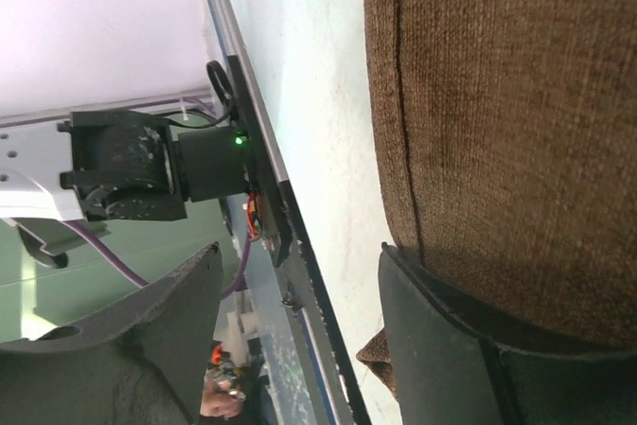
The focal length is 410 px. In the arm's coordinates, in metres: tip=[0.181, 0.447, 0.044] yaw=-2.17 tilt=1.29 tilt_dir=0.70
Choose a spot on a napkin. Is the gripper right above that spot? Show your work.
Napkin: pixel (562, 148)
Where the gripper would land: (381, 233)
Gap right in the image ≈ 0.059 m
Gap up in the image ≈ 0.068 m
Image right, in the arm's axes = (cos(yaw), sin(yaw)) = (cos(-2.17), sin(-2.17)) = (-0.564, -0.826)
Image up, in the arm's axes = (-sin(yaw), cos(yaw)) = (0.826, -0.564)
Move = gap right × image right + gap up × image up = 0.059 × (-0.564, -0.826) + 0.068 × (0.826, -0.564) = (0.023, -0.087) m
Goal = tip + move = (0.181, 0.447) + (0.023, -0.087) = (0.204, 0.360) m
Length of the move = √(0.023² + (-0.087)²) = 0.090 m
Lined up (within 0.02 m)? 0.090 ≥ 0.02, so no
